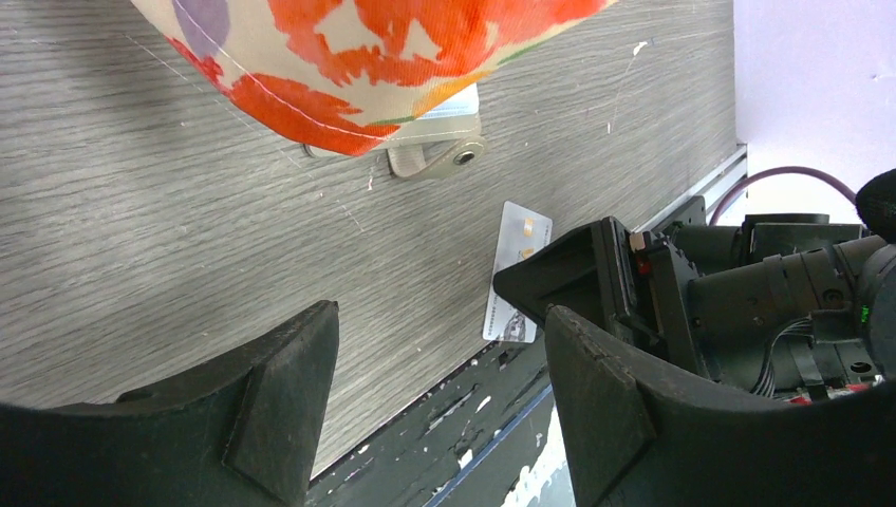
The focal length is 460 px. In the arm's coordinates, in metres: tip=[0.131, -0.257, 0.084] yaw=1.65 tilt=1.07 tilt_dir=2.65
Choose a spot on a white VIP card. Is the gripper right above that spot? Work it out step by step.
White VIP card: at (524, 232)
Where the gripper would land: (326, 292)
Error right in the image ≈ 0.142 m
Error up in the image ≈ 0.027 m
Image right, in the arm's axes = (cos(yaw), sin(yaw)) = (cos(1.65), sin(1.65)) = (-0.079, 0.997)
Image up, in the arm's axes = (-sin(yaw), cos(yaw)) = (-0.997, -0.079)
Move = error right * image right + error up * image up = 0.142 * (-0.079, 0.997) + 0.027 * (-0.997, -0.079) = (-0.038, 0.139) m
Target = tip + move = (0.131, -0.257) + (-0.038, 0.139) = (0.093, -0.118) m
Distance to move = sqrt((-0.038)^2 + 0.139^2) = 0.144 m
Lined up (within 0.02 m)? 0.144 >= 0.02, so no
